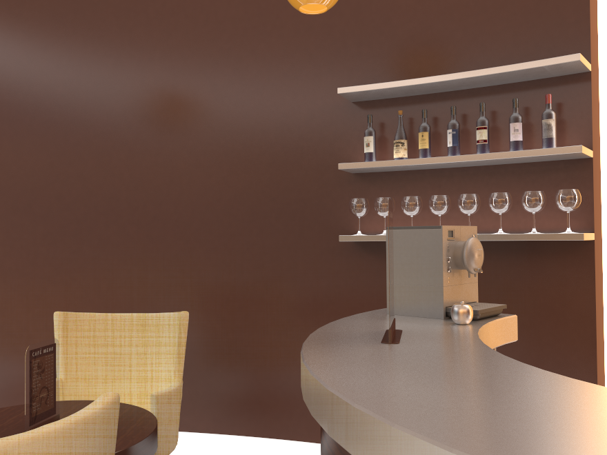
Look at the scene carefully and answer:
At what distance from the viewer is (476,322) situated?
2140 mm

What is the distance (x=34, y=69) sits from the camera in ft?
14.1

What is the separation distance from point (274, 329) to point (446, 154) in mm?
1544

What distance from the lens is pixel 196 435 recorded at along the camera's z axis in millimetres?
4201

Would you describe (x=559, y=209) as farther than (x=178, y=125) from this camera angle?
No

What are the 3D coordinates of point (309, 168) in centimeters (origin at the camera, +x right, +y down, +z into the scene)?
(4, -38, 391)

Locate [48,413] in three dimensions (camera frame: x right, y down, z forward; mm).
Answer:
(-980, 717, 2350)

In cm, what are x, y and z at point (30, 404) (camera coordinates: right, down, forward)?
(-100, 65, 224)

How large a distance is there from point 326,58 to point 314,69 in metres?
0.10

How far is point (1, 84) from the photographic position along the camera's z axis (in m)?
4.31

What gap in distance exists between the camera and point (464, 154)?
11.5 feet

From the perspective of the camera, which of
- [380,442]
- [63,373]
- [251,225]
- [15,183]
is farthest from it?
[15,183]

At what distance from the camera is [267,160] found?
13.1 ft

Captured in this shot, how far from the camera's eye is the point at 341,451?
1.32m

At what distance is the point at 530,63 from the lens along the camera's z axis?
3.08 meters

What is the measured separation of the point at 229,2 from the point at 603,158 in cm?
262

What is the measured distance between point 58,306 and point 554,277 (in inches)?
126

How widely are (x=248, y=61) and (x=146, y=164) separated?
0.99 metres

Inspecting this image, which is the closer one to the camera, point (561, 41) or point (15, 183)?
point (561, 41)

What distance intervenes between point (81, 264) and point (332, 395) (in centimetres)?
342

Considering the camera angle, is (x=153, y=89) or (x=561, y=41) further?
(x=153, y=89)

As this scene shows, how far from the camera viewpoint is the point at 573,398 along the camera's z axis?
113 cm

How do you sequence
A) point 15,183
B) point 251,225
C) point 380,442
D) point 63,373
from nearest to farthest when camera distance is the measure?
point 380,442 < point 63,373 < point 251,225 < point 15,183
